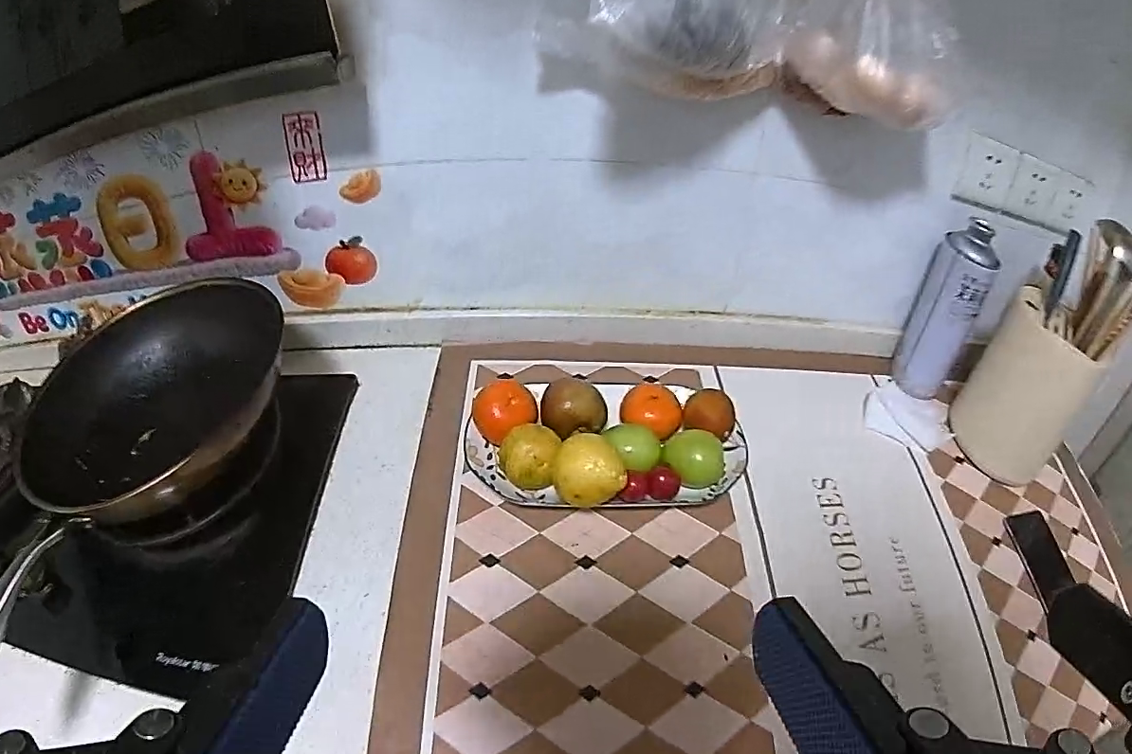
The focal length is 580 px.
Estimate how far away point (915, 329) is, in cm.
61.5
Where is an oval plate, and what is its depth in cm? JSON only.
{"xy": [735, 469], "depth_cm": 54.1}
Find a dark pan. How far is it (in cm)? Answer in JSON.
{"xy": [150, 403], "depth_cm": 54.0}
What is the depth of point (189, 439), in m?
0.52
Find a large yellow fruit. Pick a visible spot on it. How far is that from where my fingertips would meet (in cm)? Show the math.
Where the fingertips would meet: at (536, 590), depth ≈ 13.1 cm
Large yellow fruit: at (588, 469), depth ≈ 46.9 cm
Ahead = object depth − fingertip depth = 46.9 − 13.1 = 33.8 cm
Right of the fingertips ≈ 4.1 cm
Down from the fingertips ≈ -1.0 cm
Total distance = √(ahead² + right² + down²) = √(33.8² + 4.1² + (-1.0)²) = 34.1 cm
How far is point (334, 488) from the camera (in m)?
0.55
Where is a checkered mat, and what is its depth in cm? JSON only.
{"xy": [600, 649], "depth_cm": 44.3}
